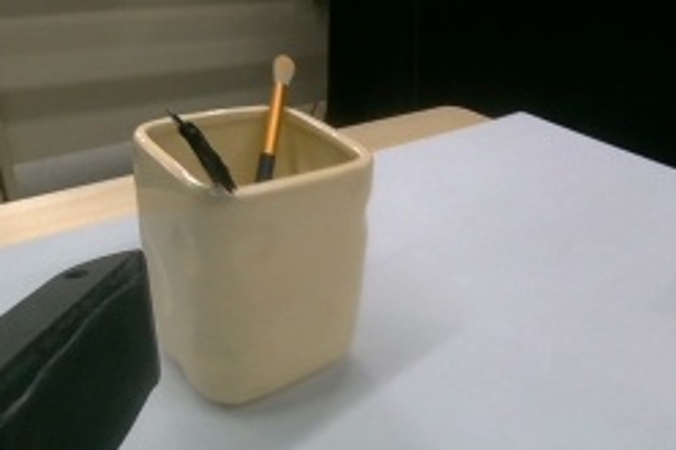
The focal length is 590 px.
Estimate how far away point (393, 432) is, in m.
0.263
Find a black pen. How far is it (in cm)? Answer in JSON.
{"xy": [205, 154], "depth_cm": 19.0}
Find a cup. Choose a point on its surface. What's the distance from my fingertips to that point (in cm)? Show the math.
Where the fingertips would meet: at (427, 270), depth ≈ 11.4 cm
Cup: at (254, 252), depth ≈ 22.0 cm
Ahead = object depth - fingertip depth = 22.0 - 11.4 = 10.6 cm
Right of the fingertips ≈ -5.5 cm
Down from the fingertips ≈ 0.0 cm
Distance = sqrt(ahead^2 + right^2 + down^2) = sqrt(10.6^2 + (-5.5)^2 + 0.0^2) = 11.9 cm
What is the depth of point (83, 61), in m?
1.377
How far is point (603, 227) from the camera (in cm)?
45.7
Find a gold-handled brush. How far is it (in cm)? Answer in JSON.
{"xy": [282, 66], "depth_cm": 28.5}
